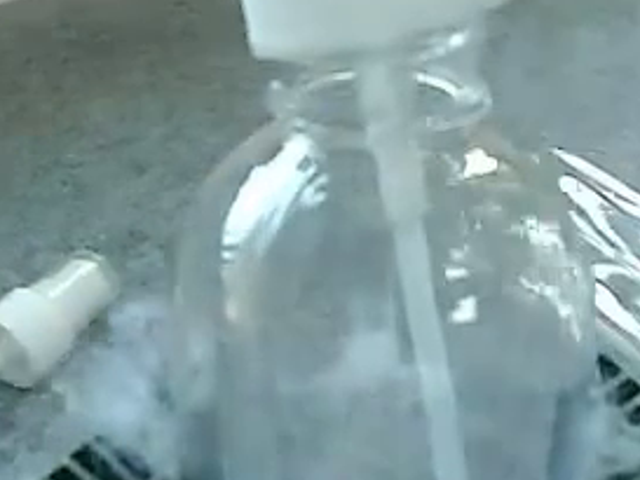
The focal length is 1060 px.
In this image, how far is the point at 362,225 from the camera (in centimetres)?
9.8

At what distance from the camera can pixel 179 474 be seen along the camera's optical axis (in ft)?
0.356

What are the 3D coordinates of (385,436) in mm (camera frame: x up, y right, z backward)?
(-18, 6, -99)

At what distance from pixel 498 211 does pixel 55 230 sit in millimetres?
258

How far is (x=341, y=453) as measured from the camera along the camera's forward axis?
0.098m

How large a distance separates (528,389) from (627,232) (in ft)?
0.787

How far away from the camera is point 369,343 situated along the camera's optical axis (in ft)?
0.322

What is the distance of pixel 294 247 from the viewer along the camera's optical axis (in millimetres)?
99

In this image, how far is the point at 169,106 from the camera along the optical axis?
15.55 inches

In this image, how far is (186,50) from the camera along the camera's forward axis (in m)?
0.428

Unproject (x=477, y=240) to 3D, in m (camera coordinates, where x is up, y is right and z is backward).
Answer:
(0.000, 0.015, -0.100)

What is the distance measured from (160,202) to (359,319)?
0.846 feet

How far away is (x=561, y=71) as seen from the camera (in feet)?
1.342

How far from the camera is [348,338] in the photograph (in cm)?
9.8

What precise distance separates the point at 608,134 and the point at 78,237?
0.186 m

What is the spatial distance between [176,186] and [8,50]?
12.5 cm

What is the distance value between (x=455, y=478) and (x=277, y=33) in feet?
0.150

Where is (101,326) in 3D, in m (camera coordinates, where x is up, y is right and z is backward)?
(-0.025, -0.063, -0.302)
